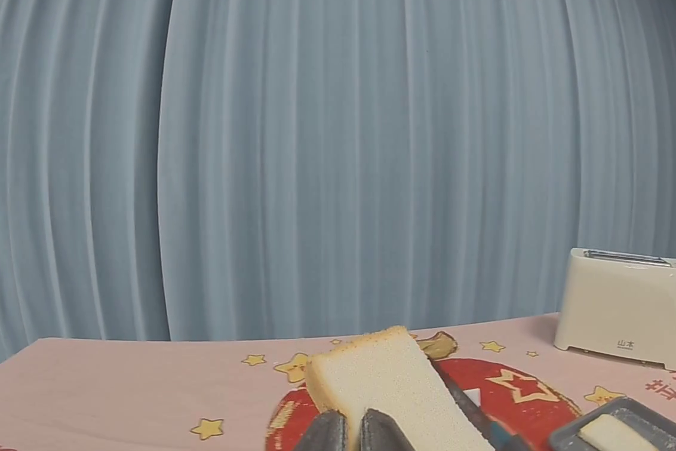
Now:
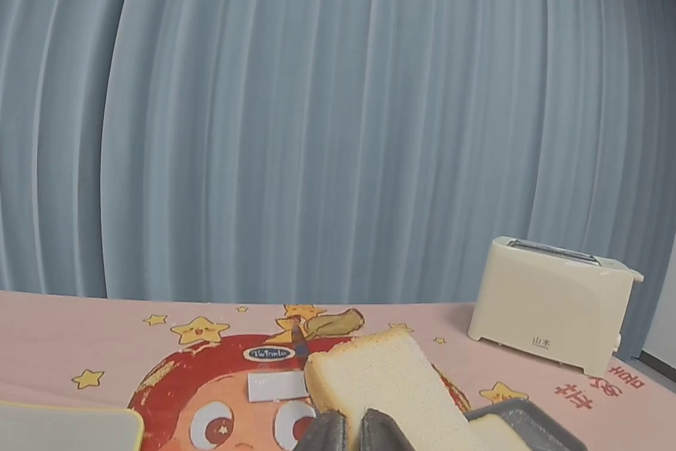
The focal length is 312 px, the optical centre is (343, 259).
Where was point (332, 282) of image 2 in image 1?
[393, 305]
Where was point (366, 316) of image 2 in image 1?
[456, 338]
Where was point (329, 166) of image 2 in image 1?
[384, 192]
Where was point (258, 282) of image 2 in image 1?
[320, 312]
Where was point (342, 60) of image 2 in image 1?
[384, 88]
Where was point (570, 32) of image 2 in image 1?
[591, 34]
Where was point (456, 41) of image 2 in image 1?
[488, 58]
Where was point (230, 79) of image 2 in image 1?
[279, 115]
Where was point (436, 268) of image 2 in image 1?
[492, 282]
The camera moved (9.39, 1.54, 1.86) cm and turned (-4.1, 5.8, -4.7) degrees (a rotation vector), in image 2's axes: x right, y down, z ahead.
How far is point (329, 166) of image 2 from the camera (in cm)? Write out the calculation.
Same point in image 1: (384, 192)
Lens distortion: small
Corrected for the turn = (384, 192) rotated by (4.1, -5.8, 4.7) degrees = (359, 171)
Disparity in x = 359 - 329 = 30 px
Pixels from centre = 359 - 343 = 16 px
Depth = (focal length * move right - pixels from centre * move ahead) / disparity = (312 * 9.39 - 16 * 1.86) / 30 = (2929.68 - 29.76) / 30 = 2899.92 / 30 = 96.7 cm
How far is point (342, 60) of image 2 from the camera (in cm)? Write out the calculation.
Same point in image 1: (384, 88)
Lens distortion: too large to triangulate
Depth by eye ≈ 89.1 cm
